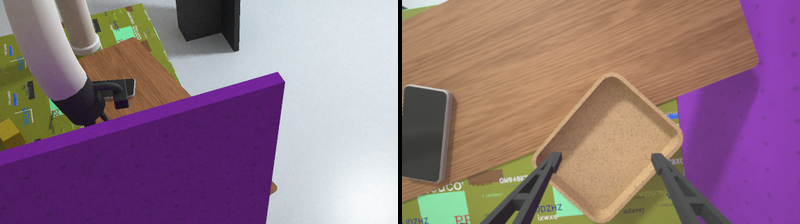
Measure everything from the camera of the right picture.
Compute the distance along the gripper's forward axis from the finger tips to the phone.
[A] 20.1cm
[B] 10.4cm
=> [B] 10.4cm
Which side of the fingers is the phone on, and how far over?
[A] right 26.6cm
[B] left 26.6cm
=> [B] left 26.6cm
